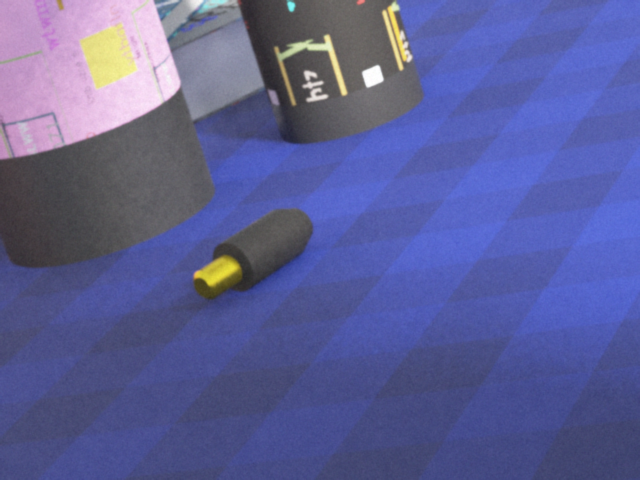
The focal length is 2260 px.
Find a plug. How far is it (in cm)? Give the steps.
Pixel: (255, 252)
Opposite edges: (238, 232), (267, 276)
Apparent span = sqrt((267 - 238)^2 + (276 - 232)^2) = 53 px
Actual span ≈ 1.6 cm
Depth = focal length * actual span / apparent span = 2260 * 1.6 / 53 = 68.2 cm
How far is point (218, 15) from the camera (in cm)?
91.5
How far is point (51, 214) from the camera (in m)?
0.75
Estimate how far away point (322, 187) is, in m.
0.75
